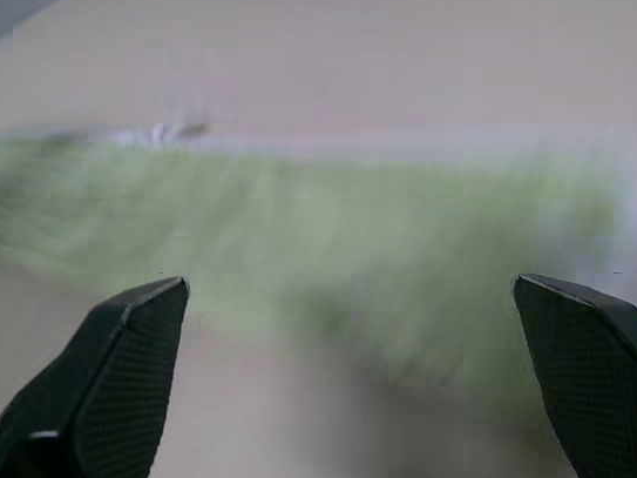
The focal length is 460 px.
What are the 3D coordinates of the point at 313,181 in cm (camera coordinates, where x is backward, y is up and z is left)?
(-21.4, 2.6, 0.2)

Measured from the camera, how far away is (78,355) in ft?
0.204

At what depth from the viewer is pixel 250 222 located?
21.3 cm

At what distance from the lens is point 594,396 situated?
73mm

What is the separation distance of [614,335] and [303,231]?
13.8 cm

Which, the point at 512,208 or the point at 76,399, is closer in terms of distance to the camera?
the point at 76,399

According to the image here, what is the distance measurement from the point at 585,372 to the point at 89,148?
12.82 inches

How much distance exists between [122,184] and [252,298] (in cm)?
14.1

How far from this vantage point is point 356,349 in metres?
0.149

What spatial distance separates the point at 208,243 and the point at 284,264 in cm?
4.6

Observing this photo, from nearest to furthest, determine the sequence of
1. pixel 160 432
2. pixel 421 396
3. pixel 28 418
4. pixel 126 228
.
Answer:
1. pixel 28 418
2. pixel 160 432
3. pixel 421 396
4. pixel 126 228

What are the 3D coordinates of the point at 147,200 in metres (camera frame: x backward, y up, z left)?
(-0.254, 0.021, 0.095)

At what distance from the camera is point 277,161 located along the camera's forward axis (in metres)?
0.233

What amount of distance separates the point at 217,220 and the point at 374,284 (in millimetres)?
93

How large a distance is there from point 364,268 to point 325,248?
0.069 feet

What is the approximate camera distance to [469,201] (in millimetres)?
173

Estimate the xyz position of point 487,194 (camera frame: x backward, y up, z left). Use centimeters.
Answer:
(-17.2, 1.6, -6.2)

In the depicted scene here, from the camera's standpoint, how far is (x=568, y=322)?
0.081 meters

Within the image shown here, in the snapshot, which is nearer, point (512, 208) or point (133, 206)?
point (512, 208)

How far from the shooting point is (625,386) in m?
0.065

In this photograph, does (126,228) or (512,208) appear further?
(126,228)

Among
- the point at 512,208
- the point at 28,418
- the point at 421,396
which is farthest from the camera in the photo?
the point at 512,208

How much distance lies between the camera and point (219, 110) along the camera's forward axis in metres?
0.286
